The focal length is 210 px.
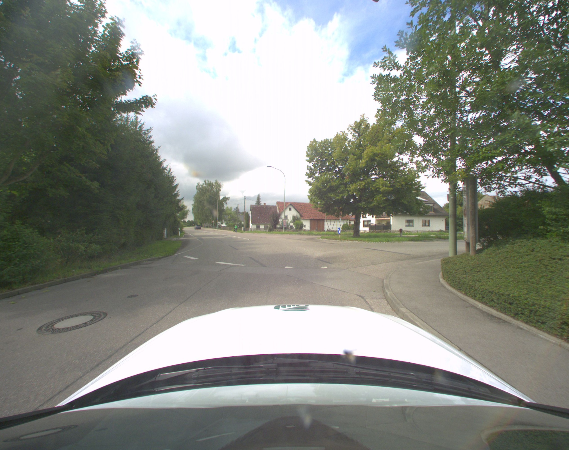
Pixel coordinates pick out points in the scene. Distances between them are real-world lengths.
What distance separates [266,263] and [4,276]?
21.9 ft

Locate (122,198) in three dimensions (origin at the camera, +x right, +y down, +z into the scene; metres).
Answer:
(-7.24, -1.06, 9.27)

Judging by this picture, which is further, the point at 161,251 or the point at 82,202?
the point at 161,251

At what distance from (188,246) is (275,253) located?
821 cm

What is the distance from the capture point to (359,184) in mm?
17569

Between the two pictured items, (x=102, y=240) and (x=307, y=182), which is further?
(x=307, y=182)

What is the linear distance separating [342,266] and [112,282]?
688 centimetres

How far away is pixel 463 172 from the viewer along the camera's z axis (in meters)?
4.97

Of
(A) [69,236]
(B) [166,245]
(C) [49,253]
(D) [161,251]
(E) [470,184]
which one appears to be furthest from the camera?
(B) [166,245]

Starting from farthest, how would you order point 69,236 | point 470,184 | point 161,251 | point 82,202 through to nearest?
point 161,251 → point 82,202 → point 69,236 → point 470,184

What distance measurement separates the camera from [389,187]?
18.5 metres

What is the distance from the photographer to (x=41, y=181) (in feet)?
25.1

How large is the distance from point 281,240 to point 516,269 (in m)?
17.5

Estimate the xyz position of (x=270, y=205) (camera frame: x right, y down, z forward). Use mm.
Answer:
(-4969, -4989, 60017)

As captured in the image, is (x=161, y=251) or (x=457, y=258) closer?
(x=457, y=258)

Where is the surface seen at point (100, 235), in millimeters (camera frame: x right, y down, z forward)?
(-7186, 441, 8145)

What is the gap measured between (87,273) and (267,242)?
12107mm

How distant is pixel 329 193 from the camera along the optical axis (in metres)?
18.8

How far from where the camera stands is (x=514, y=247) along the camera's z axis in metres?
3.76

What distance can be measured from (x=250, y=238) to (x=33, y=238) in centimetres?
1709

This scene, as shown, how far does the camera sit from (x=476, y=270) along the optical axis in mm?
3907

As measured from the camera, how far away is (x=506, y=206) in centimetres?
477

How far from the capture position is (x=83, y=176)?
27.4ft
